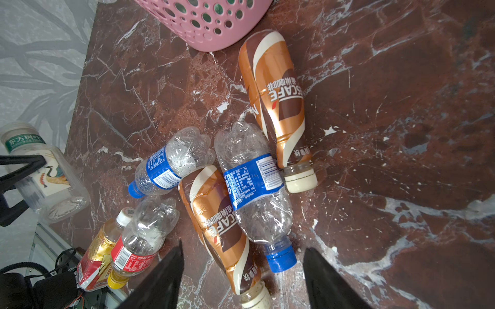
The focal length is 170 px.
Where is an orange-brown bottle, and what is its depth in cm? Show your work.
Position in the image: (265, 62)
Endpoints: (255, 33), (306, 190)
Size in the image = sqrt((306 - 255)^2 + (190 - 33)^2) = 165 px
Real size: about 16.3 cm
Depth = focal length * real size / size in the image = 170 * 16.3 / 165 = 16.8 cm
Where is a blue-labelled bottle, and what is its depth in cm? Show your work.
Position in the image: (258, 194)
Endpoints: (232, 205), (285, 188)
Size in the image = sqrt((285 - 232)^2 + (205 - 188)^2) = 56 px
Real size: about 6.0 cm
Depth = focal length * real size / size in the image = 170 * 6.0 / 56 = 18.2 cm
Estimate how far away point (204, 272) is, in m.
0.252
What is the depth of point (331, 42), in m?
0.212
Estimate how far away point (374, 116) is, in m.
0.183
